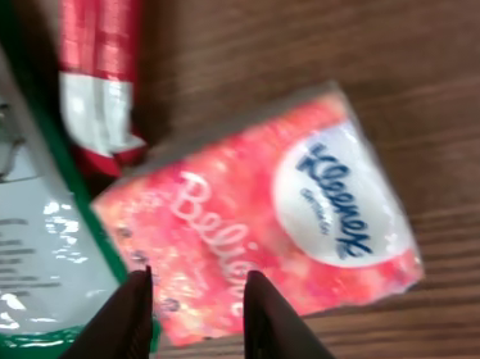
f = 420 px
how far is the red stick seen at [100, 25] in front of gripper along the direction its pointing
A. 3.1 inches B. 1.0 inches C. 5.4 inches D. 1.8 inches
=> D.
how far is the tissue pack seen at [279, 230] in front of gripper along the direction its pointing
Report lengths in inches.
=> 0.5 inches
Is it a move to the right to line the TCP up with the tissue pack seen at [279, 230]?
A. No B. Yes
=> B.
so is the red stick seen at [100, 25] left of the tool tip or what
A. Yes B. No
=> A.
